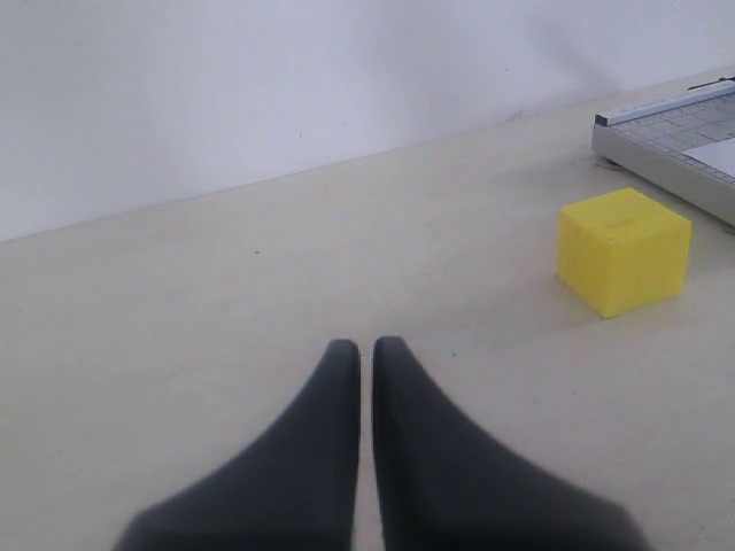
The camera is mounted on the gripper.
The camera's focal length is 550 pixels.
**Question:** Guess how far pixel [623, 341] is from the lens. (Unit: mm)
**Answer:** 370 millimeters

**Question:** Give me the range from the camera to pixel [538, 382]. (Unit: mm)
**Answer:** 349 millimeters

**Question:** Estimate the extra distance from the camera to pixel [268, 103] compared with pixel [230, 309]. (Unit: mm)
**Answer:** 175 millimeters

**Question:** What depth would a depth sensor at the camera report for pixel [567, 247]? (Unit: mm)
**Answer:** 407 millimeters

